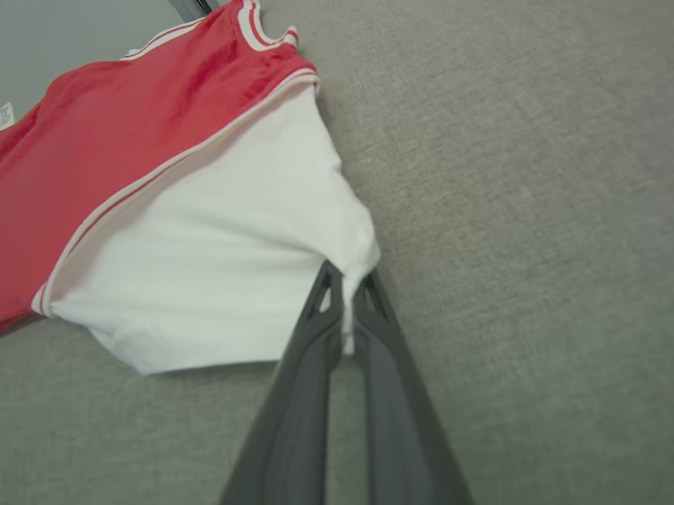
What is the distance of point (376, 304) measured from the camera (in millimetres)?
86

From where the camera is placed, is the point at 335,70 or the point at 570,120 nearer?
the point at 570,120

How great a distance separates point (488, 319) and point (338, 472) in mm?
58

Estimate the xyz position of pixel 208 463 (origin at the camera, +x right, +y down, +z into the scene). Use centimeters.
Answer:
(-3.9, 6.4, 10.6)

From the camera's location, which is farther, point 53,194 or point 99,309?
point 53,194

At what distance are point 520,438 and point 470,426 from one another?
0.45 inches

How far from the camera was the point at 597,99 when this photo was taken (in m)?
0.112

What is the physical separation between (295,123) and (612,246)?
0.406ft

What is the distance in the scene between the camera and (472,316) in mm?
97

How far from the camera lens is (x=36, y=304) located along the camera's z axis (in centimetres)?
15.5

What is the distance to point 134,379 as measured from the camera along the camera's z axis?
12.8 centimetres

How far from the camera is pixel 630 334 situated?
80 millimetres

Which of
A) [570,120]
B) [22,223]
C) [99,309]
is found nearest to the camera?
[570,120]

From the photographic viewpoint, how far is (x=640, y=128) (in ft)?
0.335

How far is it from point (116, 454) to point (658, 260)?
17.6 cm

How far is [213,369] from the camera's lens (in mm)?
118

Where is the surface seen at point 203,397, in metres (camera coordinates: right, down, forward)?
(-0.044, 0.048, 0.116)
